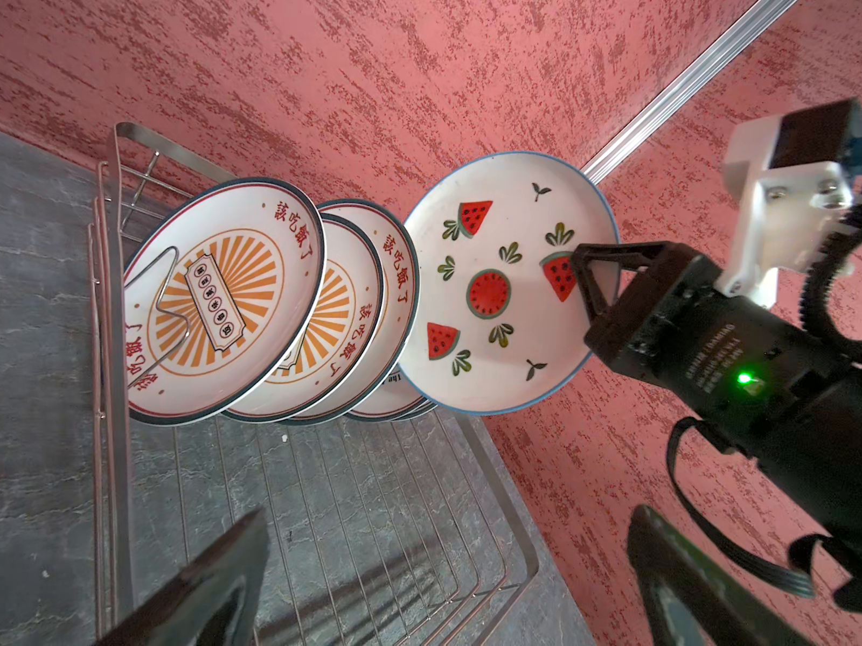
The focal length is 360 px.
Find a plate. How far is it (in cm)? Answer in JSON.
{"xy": [497, 227], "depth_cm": 31.1}
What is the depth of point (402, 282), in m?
0.311
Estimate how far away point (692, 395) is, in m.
0.174
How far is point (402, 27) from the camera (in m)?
0.418
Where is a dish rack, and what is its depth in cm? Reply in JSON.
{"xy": [404, 559], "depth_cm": 36.9}
